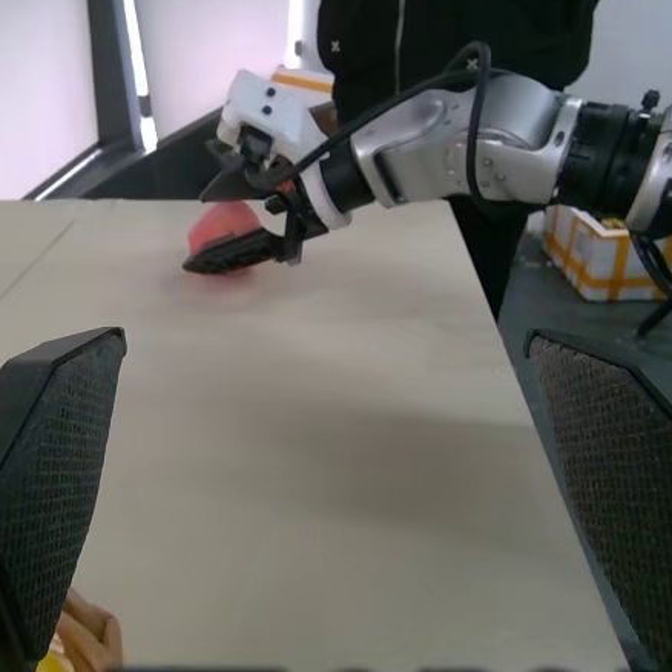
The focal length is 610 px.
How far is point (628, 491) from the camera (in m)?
0.075
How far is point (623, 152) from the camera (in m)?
0.314
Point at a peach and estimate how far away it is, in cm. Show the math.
Position in the image: (226, 221)
Opposite edges: (188, 236), (253, 210)
Size in the image = √((253 − 188)² + (236 − 210)²) = 70 px
True size ≈ 5.7 cm
Distance = focal length × true size / size in the image = 610 × 5.7 / 70 = 49.7 cm
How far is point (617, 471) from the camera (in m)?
0.078
